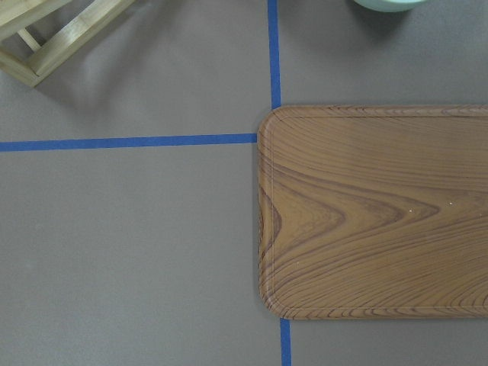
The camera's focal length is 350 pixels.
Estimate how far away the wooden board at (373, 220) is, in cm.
35.5
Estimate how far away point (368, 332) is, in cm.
36.3
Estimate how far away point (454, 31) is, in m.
0.377
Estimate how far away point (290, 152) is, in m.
0.362
